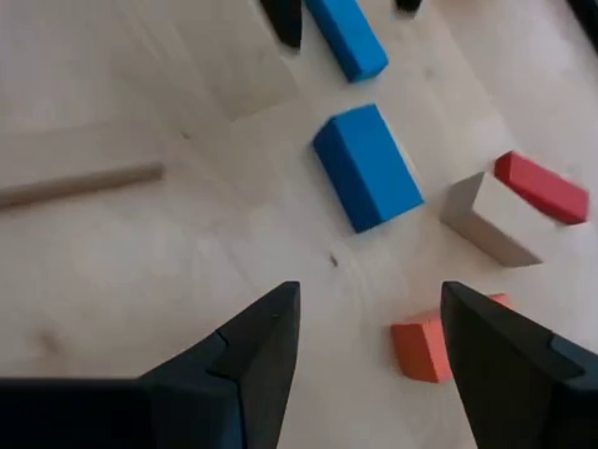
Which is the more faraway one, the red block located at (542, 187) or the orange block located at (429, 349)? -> The red block
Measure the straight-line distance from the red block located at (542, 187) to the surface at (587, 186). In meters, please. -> 0.073 meters
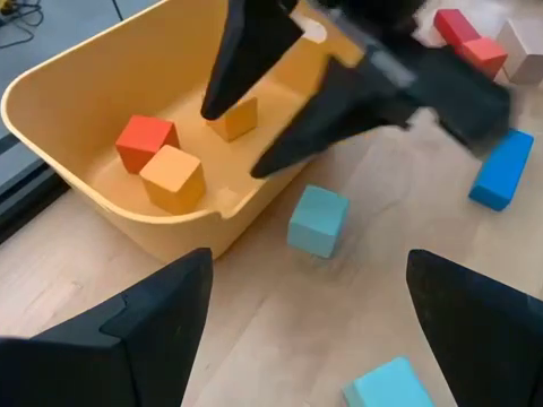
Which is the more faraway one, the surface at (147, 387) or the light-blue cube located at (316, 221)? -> The light-blue cube located at (316, 221)
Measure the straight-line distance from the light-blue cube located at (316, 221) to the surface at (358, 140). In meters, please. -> 0.109 meters
